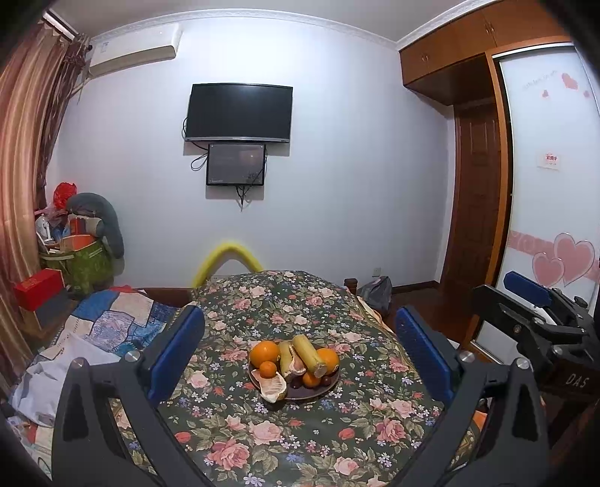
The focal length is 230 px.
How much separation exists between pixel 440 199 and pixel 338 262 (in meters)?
1.291

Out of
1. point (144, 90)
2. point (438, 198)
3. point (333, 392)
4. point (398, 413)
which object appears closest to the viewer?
point (398, 413)

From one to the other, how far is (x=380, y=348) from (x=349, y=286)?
662 mm

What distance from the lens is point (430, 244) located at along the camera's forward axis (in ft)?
7.039

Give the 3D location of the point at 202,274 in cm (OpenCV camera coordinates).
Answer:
(-72.5, 23.8, 158.3)

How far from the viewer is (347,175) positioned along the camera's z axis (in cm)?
173.0

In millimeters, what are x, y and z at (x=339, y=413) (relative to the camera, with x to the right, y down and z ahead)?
(70, 308, 326)

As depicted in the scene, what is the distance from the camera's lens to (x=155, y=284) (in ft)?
4.997

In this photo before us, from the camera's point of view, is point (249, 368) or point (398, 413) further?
point (249, 368)

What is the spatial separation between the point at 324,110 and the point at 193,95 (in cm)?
98.6

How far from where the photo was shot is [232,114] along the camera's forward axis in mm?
1350

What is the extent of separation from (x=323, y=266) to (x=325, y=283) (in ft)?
3.143

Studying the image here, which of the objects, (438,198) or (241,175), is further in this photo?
(438,198)

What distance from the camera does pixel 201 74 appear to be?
1.261m

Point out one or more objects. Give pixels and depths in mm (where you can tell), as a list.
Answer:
- TV (240, 112): 1362 mm
- dark round plate (323, 388): 384 mm
- small tangerine (268, 369): 394 mm
- floral table (285, 442)

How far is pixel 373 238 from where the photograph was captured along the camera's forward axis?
1927mm

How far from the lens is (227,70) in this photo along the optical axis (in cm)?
130.4

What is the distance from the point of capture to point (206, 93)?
4.135 ft
